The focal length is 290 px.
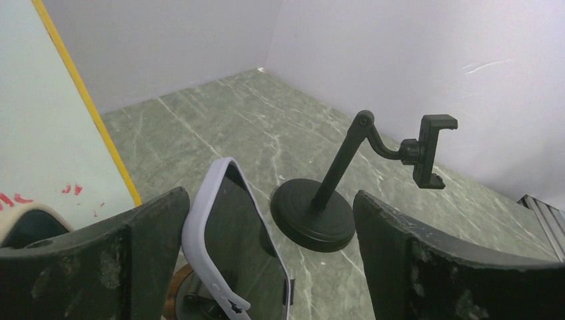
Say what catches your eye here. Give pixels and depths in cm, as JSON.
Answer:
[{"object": "black stand", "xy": [313, 215], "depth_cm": 35.0}, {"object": "phone", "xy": [236, 251], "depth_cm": 16.8}]

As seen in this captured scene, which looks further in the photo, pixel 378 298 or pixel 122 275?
pixel 378 298

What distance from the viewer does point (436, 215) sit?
46.7cm

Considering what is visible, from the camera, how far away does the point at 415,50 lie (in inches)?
24.42

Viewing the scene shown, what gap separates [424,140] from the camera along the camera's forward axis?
0.917 ft

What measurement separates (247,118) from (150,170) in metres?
0.219

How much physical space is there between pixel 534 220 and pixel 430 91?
331 millimetres

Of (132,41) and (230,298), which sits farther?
(132,41)

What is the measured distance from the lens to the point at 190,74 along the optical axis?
535mm

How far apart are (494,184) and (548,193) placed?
0.327 ft

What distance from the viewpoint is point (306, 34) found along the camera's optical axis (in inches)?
27.83

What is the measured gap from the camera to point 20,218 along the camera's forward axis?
0.094m

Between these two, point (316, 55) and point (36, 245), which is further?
point (316, 55)

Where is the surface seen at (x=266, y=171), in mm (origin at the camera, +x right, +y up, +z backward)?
(-22, -14, -416)

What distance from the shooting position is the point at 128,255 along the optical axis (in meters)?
0.092

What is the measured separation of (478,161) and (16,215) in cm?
77.8

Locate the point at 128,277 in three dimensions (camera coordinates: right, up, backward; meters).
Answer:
(-0.049, -0.037, -0.091)

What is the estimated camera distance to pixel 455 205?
1.686 feet
